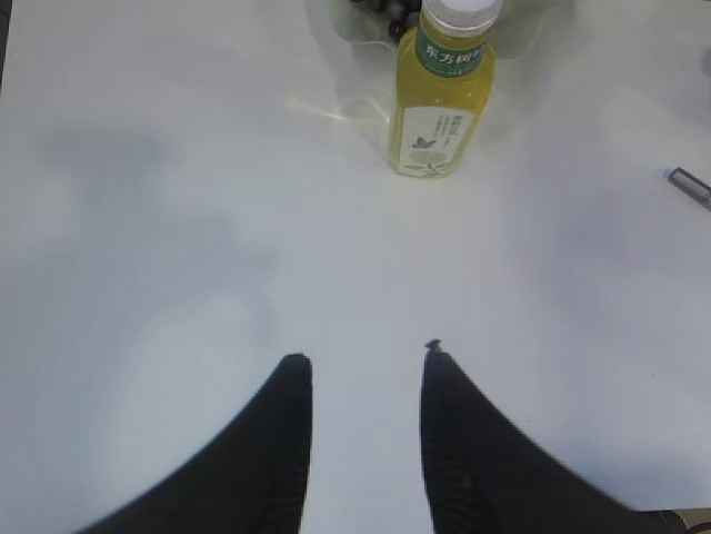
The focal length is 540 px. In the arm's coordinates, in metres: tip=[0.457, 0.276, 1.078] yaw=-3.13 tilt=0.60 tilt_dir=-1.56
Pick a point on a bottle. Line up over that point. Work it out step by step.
Bottle: pixel (446, 56)
Going straight down, the gripper lands at: (359, 381)
Gap right in the picture ≈ 0.046 m
Gap up in the picture ≈ 0.177 m
Picture right, in the arm's axes = (cos(yaw), sin(yaw)) = (cos(-3.13), sin(-3.13)) = (-1.000, -0.012)
Picture up, in the arm's axes = (-sin(yaw), cos(yaw)) = (0.012, -1.000)
Move = gap right × picture right + gap up × picture up = 0.046 × (-1.000, -0.012) + 0.177 × (0.012, -1.000) = (-0.044, -0.178) m
New position = tip + move = (0.457, 0.276) + (-0.044, -0.178) = (0.413, 0.098) m
Length of the move = √((-0.044)² + (-0.178)²) = 0.183 m
Lined up already (within 0.02 m)? 0.183 ≥ 0.02, so no
